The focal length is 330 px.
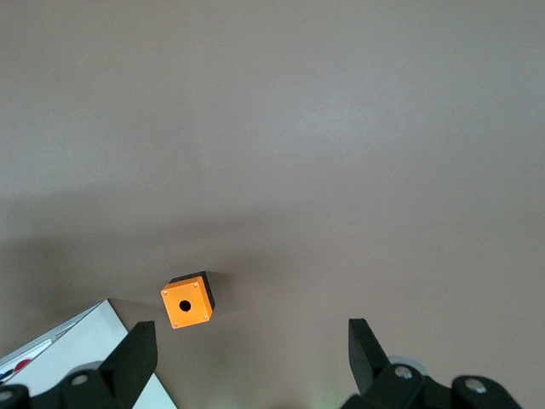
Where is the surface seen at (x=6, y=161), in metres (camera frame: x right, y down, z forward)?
(-0.517, -0.085, 0.629)

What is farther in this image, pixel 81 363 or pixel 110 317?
pixel 110 317

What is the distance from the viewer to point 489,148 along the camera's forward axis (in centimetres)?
60.3

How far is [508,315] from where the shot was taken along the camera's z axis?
0.649m

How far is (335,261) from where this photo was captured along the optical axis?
0.641 metres

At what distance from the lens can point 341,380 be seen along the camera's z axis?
67.8 centimetres

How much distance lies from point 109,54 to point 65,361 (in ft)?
1.715

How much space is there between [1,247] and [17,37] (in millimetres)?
402

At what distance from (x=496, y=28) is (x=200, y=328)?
0.785m

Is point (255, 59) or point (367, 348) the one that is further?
point (255, 59)

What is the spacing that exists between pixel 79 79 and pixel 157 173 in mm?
222

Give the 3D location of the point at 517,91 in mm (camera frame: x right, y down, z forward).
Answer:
(436, -205, 587)

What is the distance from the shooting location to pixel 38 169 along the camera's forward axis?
2.067 ft

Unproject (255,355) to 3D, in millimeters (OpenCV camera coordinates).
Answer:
(-40, 308, 675)

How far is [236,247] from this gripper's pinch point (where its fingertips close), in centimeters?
48.4

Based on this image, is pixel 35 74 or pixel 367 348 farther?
pixel 35 74

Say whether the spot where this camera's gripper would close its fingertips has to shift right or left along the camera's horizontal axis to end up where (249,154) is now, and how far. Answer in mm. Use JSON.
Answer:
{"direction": "left", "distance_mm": 37}

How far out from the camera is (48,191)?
2.086ft

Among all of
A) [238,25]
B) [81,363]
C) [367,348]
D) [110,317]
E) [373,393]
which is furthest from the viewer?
[110,317]

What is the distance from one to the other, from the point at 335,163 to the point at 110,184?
0.431 m

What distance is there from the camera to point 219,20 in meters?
0.583

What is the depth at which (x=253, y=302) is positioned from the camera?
2.160ft

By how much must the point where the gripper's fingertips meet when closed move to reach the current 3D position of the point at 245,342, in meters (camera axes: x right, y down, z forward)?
(-0.048, 0.219, 0.508)

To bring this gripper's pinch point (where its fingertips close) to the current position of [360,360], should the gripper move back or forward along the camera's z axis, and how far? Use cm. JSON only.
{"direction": "back", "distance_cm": 3.4}

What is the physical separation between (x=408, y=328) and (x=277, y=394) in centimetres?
30.4

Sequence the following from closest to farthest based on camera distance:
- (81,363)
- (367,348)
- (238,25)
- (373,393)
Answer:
1. (373,393)
2. (367,348)
3. (81,363)
4. (238,25)

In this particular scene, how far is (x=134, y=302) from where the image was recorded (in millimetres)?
665
